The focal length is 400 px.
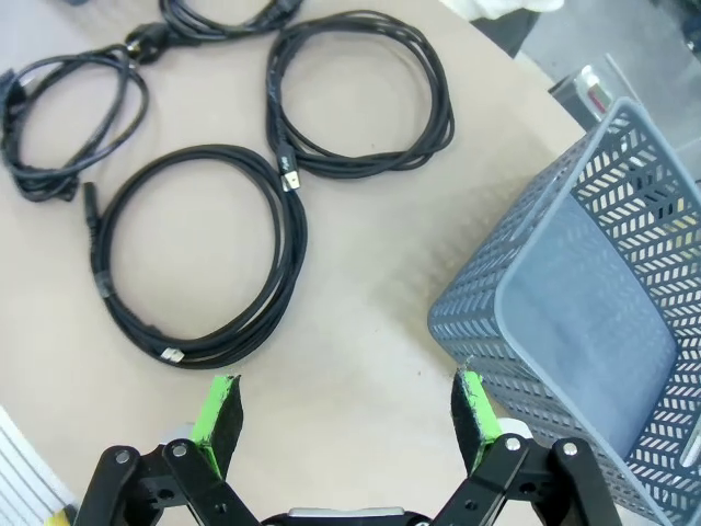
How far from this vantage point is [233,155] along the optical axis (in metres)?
0.285

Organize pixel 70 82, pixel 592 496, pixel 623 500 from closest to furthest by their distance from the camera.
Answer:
pixel 592 496
pixel 623 500
pixel 70 82

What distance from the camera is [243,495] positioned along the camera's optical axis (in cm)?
25.9

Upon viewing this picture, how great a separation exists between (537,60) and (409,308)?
168.6 cm

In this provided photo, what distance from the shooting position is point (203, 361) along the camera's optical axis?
260 mm

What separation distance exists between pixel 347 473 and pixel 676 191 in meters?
0.348

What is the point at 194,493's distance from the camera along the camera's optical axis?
74 mm

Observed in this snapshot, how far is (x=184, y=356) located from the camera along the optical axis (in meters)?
0.260

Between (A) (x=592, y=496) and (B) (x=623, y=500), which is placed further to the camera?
(B) (x=623, y=500)

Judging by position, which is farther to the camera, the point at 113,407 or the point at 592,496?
the point at 113,407

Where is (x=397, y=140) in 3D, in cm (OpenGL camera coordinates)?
(3.9, 11.1, -32.1)

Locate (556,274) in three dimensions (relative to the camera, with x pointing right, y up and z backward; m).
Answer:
(0.187, -0.002, -0.326)

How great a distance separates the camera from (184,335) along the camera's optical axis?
27.0cm

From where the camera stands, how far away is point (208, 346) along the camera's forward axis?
0.851 feet

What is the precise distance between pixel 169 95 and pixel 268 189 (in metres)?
0.130

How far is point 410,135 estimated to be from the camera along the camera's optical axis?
0.324m

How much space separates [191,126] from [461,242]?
244 mm

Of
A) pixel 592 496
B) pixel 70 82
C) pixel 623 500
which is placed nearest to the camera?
pixel 592 496

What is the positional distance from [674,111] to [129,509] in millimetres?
2591

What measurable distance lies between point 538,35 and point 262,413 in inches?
76.34

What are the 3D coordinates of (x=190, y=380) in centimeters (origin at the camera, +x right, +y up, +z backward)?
(-11.8, -7.9, -26.6)

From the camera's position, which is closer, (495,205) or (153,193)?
(153,193)

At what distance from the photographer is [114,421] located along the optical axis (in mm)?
250
